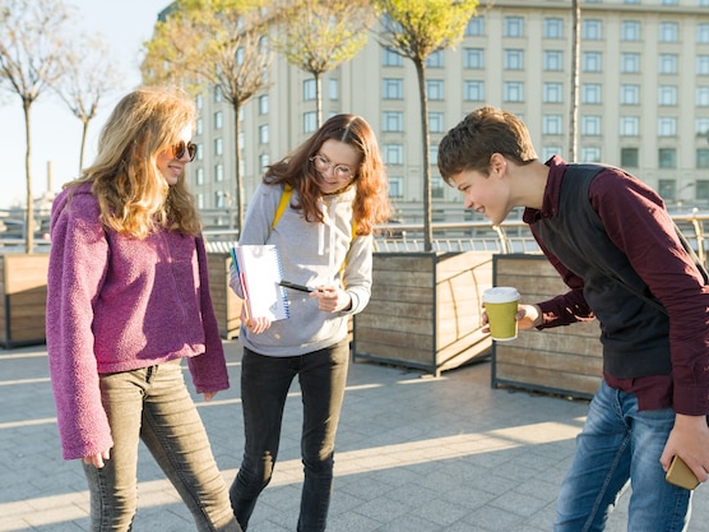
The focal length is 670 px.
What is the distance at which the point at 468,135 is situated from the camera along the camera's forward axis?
6.01 feet

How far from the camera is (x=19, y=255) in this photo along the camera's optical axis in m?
8.97

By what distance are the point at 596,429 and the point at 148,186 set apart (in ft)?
5.03

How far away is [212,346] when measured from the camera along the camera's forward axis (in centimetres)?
241

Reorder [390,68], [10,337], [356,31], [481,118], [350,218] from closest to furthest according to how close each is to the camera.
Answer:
[481,118] → [350,218] → [10,337] → [356,31] → [390,68]

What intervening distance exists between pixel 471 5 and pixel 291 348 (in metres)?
7.23

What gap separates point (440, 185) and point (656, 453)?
4559cm

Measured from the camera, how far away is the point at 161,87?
7.39ft

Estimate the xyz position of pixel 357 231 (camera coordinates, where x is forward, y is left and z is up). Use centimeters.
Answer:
(274, -1, 14)

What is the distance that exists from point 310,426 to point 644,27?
2159 inches

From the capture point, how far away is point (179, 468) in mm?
2146

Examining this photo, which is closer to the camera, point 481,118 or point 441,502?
point 481,118

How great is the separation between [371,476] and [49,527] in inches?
67.2

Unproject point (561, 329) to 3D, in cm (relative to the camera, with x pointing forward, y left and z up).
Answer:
(556, -174, -54)

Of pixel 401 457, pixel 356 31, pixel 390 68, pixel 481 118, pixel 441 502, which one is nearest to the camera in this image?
pixel 481 118

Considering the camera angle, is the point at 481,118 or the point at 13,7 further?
the point at 13,7

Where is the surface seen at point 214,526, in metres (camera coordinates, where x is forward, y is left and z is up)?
(2.19, 0.46, -0.85)

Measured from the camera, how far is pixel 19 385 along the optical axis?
21.8ft

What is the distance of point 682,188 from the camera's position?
49184 mm

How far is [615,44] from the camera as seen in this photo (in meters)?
49.1

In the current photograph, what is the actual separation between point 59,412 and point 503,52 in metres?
50.4

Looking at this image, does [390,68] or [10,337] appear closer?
[10,337]

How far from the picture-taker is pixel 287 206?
8.52ft
